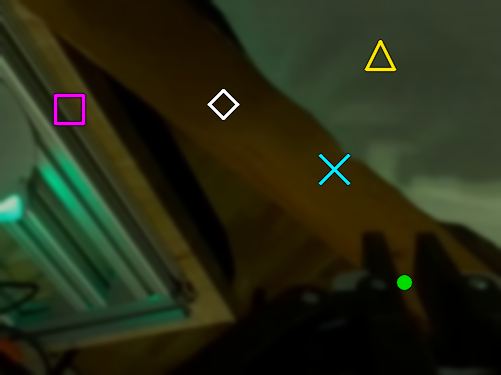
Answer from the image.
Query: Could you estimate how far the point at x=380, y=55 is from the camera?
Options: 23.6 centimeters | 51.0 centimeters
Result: 23.6 centimeters
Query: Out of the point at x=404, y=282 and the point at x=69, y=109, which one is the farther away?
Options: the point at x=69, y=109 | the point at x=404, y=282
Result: the point at x=69, y=109
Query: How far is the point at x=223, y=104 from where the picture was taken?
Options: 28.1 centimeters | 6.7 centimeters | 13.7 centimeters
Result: 28.1 centimeters
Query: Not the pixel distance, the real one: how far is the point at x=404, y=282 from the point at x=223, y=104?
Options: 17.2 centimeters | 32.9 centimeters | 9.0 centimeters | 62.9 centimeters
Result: 17.2 centimeters
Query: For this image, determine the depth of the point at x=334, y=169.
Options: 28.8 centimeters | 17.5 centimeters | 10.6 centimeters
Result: 28.8 centimeters
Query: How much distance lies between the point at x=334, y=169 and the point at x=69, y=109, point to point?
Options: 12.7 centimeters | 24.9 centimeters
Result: 24.9 centimeters
